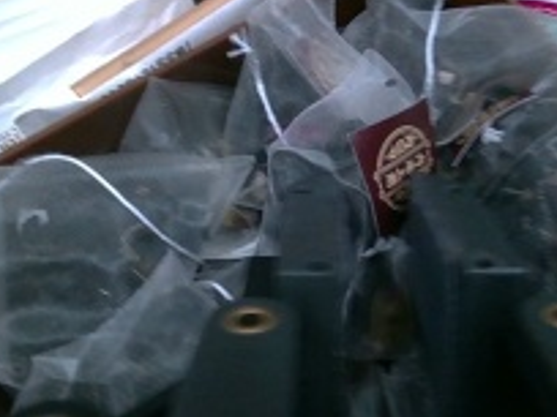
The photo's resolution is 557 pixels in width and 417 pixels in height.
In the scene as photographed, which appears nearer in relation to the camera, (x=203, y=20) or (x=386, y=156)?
(x=386, y=156)

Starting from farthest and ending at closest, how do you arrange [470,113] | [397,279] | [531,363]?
[470,113] → [397,279] → [531,363]

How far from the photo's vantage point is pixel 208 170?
10.8 centimetres

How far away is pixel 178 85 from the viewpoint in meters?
0.11

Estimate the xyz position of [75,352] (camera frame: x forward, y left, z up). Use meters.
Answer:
(0.086, 0.028, -0.020)

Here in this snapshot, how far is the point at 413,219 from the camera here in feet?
0.27

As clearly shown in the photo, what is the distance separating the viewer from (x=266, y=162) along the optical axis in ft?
0.36

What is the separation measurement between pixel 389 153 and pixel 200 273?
0.04 meters

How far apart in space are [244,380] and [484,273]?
0.099 feet

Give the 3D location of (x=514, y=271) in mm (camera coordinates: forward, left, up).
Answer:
(69, -28, -7)

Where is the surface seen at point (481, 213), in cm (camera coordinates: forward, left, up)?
(8.0, -2.8, -0.1)

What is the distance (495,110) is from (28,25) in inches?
3.55

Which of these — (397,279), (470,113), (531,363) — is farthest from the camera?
(470,113)

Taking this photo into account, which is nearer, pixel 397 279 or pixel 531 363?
pixel 531 363

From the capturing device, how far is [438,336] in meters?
0.07

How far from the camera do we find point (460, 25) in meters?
0.11

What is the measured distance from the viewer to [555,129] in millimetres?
103

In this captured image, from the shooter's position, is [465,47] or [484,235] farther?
[465,47]

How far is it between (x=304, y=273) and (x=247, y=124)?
0.05 metres

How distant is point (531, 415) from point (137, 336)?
52 mm

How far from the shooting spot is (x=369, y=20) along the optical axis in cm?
11.7

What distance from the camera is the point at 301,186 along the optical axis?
0.09 metres

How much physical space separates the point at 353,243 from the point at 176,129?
0.05m
